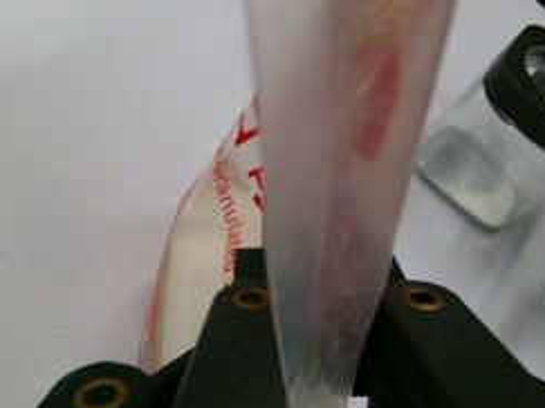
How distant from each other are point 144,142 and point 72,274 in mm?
77

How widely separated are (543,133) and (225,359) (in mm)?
228

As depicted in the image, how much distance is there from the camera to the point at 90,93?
0.799ft

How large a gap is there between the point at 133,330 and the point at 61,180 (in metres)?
0.075

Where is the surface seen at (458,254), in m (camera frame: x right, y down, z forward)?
(0.107, 0.029, 0.283)

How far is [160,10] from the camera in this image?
291 mm

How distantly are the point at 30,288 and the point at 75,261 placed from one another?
20mm

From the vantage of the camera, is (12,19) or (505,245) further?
(505,245)

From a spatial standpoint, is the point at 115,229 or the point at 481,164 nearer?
the point at 115,229

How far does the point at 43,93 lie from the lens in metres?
0.234

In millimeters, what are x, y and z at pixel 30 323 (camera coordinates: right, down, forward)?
(-92, 46, 181)

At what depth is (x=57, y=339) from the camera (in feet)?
0.597

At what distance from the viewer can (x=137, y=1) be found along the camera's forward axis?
0.947 ft

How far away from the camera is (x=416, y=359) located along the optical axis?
0.212 feet

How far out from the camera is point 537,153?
0.813 feet

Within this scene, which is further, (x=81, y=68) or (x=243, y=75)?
(x=243, y=75)

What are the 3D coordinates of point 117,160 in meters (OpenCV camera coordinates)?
(-0.074, -0.021, 0.230)

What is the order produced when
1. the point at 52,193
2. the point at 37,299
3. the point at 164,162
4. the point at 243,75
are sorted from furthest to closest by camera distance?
the point at 243,75
the point at 164,162
the point at 52,193
the point at 37,299

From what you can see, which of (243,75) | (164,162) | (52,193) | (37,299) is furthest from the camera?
(243,75)

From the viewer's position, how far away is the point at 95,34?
264 mm

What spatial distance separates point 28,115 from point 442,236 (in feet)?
0.754

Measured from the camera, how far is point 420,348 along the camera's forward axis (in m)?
0.065
